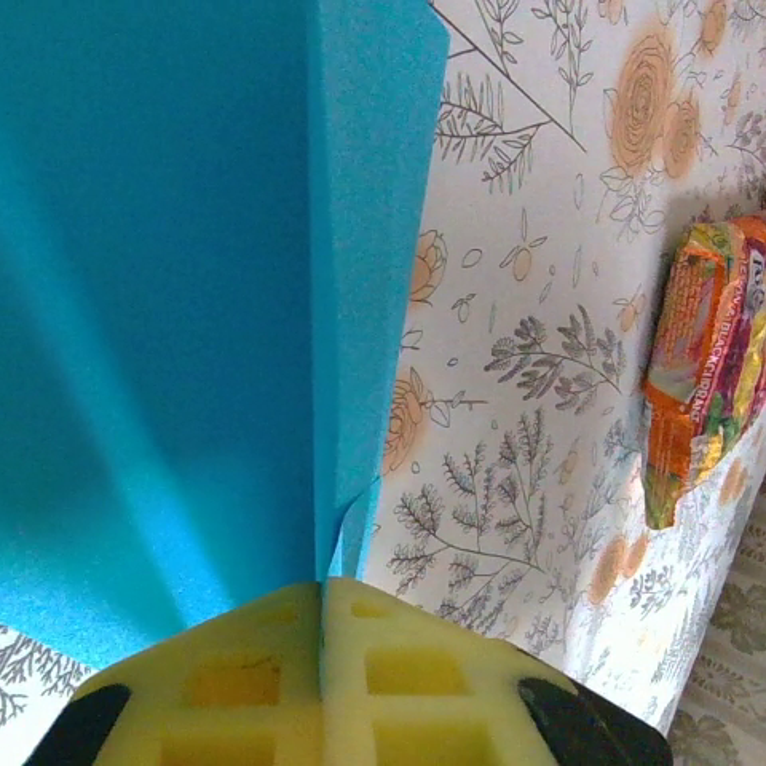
Q: gap between jaw tips and the creased paper plane at (163, 319), in inches? A rough figure will do. Just the number.
A: 2
Q: The gripper needs to line up with the snack packet at (706, 367); what side-to-side move does that take, in inches? A rough figure will do.
A: 6 right
Q: In gripper-forward terms, how far away is the snack packet at (706, 367) from the tips, in inches? A rough figure will do. Just the number.
A: 6
